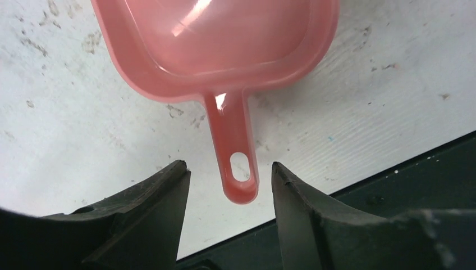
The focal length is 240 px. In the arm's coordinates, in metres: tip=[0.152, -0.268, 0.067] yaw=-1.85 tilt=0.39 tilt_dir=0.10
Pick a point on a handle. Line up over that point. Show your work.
Handle: pixel (225, 105)
Spot straight below the gripper: (237, 138)
Offset right in the picture ≈ -0.009 m
Offset up in the picture ≈ 0.023 m
Picture right, in the arm's axes = (cos(yaw), sin(yaw)) = (cos(-1.85), sin(-1.85)) = (-0.276, -0.961)
Picture up, in the arm's axes = (-sin(yaw), cos(yaw)) = (0.961, -0.276)
Move = offset right × picture right + offset up × picture up = -0.009 × (-0.276, -0.961) + 0.023 × (0.961, -0.276) = (0.025, 0.002) m
New position = tip + move = (0.152, -0.268) + (0.025, 0.002) = (0.177, -0.266) m
Length of the move = √(0.025² + 0.002²) = 0.025 m
Lined up to begin with (within 0.02 m)? 0.025 ≥ 0.02, so no
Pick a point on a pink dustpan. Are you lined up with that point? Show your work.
Pink dustpan: pixel (205, 50)
Spot straight below the gripper: (237, 138)
Offset right in the picture ≈ -0.026 m
Offset up in the picture ≈ 0.057 m
Picture right, in the arm's axes = (cos(yaw), sin(yaw)) = (cos(-1.85), sin(-1.85)) = (-0.276, -0.961)
Picture up, in the arm's axes = (-sin(yaw), cos(yaw)) = (0.961, -0.276)
Move = offset right × picture right + offset up × picture up = -0.026 × (-0.276, -0.961) + 0.057 × (0.961, -0.276) = (0.062, 0.009) m
New position = tip + move = (0.152, -0.268) + (0.062, 0.009) = (0.214, -0.259) m
Length of the move = √(0.062² + 0.009²) = 0.063 m
Lined up (within 0.02 m)? 0.063 ≥ 0.02, so no
